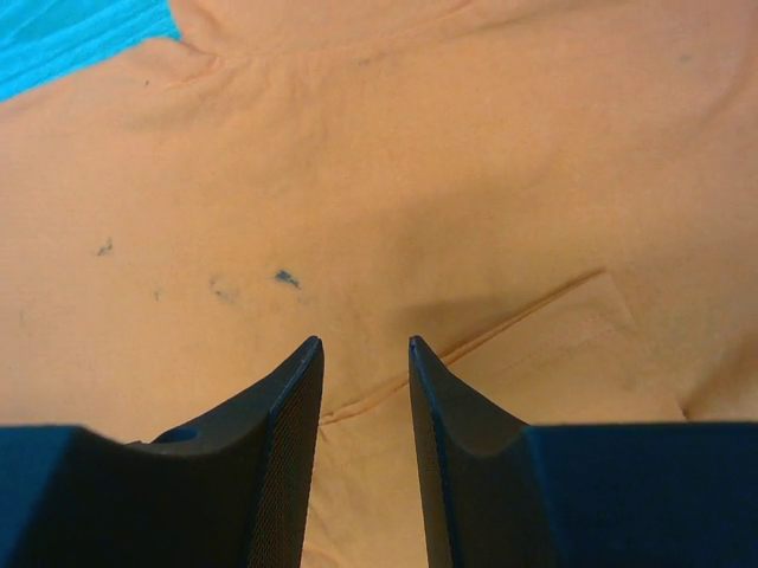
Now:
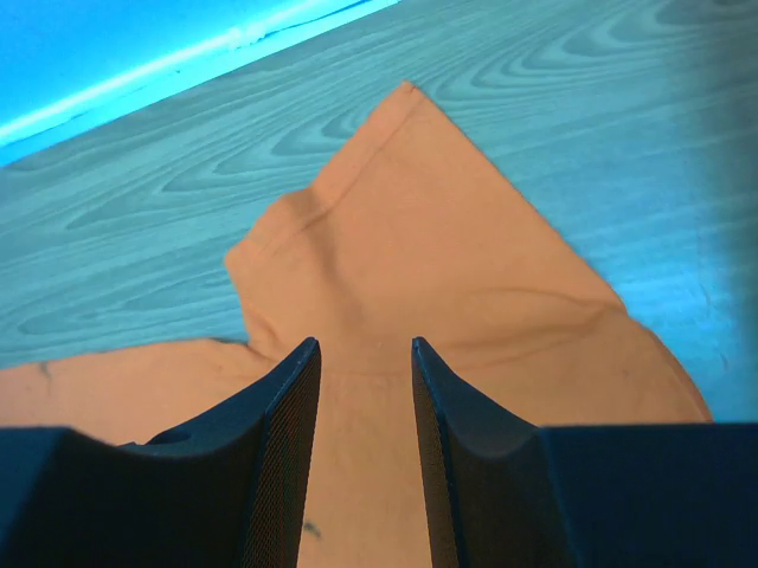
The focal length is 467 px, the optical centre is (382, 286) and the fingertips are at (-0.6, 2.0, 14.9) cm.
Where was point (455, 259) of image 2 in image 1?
out of view
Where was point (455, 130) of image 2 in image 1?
out of view
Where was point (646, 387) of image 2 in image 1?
out of view
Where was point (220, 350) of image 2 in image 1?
[146, 64]
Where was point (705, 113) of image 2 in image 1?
out of view
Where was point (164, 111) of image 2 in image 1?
out of view
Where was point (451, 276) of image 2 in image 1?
out of view
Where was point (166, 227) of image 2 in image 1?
out of view
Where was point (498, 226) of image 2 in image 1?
out of view
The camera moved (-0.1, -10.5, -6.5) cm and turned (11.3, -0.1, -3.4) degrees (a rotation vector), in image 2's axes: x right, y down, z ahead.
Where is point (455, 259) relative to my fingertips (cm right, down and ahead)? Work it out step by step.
Same point in image 1: out of view, so can't triangulate
Depth by eye ≈ 24.4 cm
Right of the camera = (x − centre x) × depth ÷ focal length = (455 − 382) × 24.4 ÷ 467 = 3.8 cm
Down from the camera = (y − centre y) × depth ÷ focal length = (259 − 286) × 24.4 ÷ 467 = -1.4 cm
Offset = (right, down, depth) − fingertips = (3.8, -1.4, 24.4) − (-0.6, 2.0, 14.9) = (4.4, -3.4, 9.5) cm
Is that point where the fingertips would close? no
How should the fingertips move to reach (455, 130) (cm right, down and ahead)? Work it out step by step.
Same point in image 1: out of view, so can't triangulate
Depth by eye ≈ 24.8 cm
Right of the camera = (x − centre x) × depth ÷ focal length = (455 − 382) × 24.8 ÷ 467 = 3.9 cm
Down from the camera = (y − centre y) × depth ÷ focal length = (130 − 286) × 24.8 ÷ 467 = -8.3 cm
Offset = (right, down, depth) − fingertips = (3.9, -8.3, 24.8) − (-0.6, 2.0, 14.9) = (4.5, -10.3, 9.9) cm
Is that point where the fingertips would close? no
